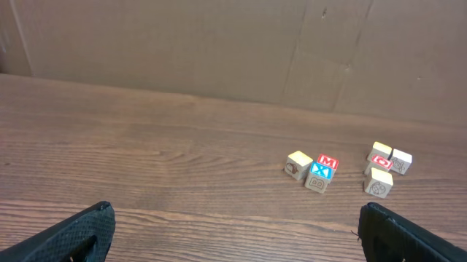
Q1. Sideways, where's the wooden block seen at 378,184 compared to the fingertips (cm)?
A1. right 21.8 centimeters

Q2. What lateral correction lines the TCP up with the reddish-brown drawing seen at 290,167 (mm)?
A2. right 89 millimeters

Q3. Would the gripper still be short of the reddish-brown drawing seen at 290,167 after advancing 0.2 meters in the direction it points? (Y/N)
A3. Y

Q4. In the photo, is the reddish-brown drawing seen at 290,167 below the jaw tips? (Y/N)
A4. N

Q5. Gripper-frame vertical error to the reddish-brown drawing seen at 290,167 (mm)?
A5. down 143 millimeters

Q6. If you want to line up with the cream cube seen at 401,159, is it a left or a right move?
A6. right

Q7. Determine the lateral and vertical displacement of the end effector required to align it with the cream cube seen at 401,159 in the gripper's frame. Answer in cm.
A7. right 29.7 centimeters / down 15.5 centimeters

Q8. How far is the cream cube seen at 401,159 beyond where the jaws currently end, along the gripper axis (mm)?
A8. 283 millimeters

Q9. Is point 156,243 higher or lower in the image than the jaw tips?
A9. lower

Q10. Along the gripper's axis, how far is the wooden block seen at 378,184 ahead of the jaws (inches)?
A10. 8.4 inches

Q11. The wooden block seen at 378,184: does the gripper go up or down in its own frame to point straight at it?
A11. down

